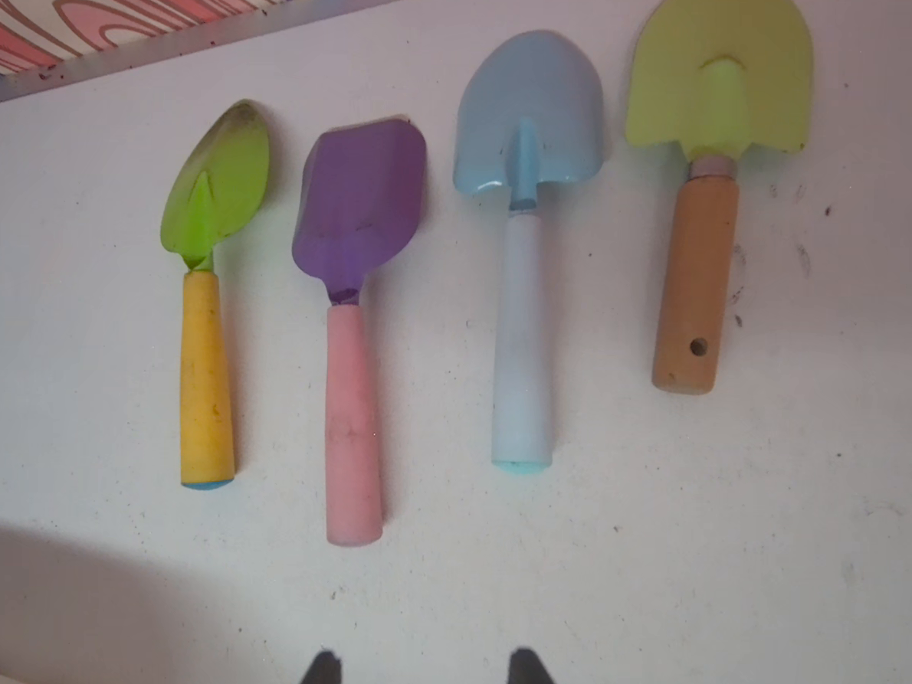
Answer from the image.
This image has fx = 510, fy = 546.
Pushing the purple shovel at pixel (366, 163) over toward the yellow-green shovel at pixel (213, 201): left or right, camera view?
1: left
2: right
1
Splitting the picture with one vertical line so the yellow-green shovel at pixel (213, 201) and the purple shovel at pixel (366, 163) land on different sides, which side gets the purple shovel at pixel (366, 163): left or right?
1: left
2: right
2
